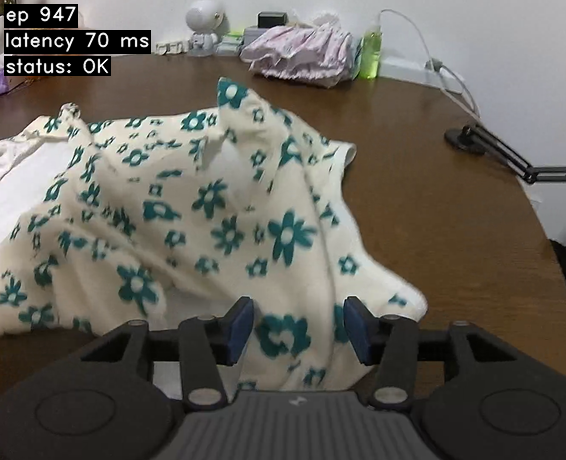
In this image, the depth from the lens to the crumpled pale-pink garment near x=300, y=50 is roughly 407 millimeters.
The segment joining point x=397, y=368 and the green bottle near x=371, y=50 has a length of 566 millimeters.
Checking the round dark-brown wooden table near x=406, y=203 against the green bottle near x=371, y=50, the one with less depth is the round dark-brown wooden table.
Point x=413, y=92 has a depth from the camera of 483 millimeters.
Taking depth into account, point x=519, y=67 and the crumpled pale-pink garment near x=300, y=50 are 504 millimeters apart.
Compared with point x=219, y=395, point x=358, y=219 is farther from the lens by 187 millimeters.
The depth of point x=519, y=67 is 481 millimeters.
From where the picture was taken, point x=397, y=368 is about 64 millimeters away.
